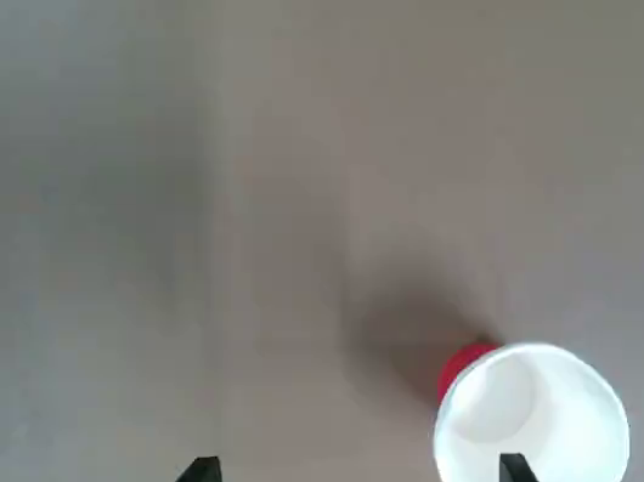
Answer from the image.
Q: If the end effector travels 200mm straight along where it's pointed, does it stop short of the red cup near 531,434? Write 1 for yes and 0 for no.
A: 0
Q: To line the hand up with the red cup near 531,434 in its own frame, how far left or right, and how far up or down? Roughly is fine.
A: Move the gripper 8cm right and 3cm down.
